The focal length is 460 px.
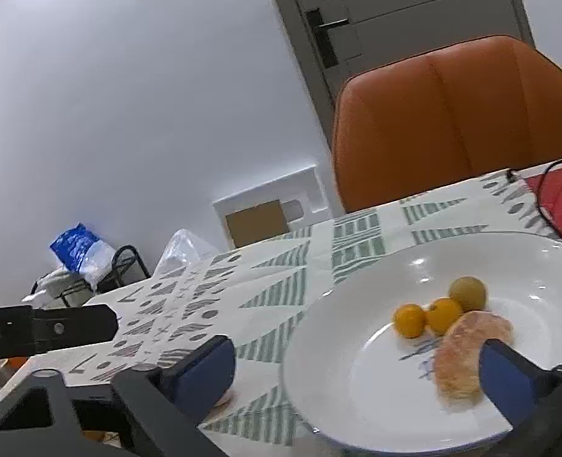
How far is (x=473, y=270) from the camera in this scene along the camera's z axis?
31.5 centimetres

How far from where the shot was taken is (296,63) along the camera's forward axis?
1653mm

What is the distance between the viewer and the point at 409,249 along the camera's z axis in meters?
0.35

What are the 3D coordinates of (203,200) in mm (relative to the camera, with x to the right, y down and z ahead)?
(-331, -119, 1928)

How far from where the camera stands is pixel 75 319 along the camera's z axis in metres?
0.20

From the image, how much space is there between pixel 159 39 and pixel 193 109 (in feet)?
1.07

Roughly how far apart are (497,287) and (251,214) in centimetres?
158.7

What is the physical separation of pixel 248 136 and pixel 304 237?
4.216ft

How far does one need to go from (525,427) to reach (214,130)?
5.980 feet

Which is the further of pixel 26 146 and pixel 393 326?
pixel 26 146

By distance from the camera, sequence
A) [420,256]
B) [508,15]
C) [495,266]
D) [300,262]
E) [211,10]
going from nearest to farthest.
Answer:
[495,266] → [420,256] → [300,262] → [508,15] → [211,10]

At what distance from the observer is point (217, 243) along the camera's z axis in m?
1.97

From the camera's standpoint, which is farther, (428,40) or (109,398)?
(428,40)

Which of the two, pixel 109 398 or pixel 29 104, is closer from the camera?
pixel 109 398

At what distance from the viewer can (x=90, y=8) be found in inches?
66.77

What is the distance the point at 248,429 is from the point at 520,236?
0.23 meters

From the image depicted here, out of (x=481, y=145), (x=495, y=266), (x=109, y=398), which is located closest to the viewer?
(x=109, y=398)

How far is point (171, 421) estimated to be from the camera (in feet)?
0.24

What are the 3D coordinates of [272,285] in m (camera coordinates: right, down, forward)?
(-0.010, 0.059, 0.472)

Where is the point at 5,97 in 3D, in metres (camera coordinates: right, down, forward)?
(-1.389, -0.634, 1.915)

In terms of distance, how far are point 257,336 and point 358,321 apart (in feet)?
0.35

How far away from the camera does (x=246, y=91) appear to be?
1.73m

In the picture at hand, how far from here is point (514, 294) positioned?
0.920 feet
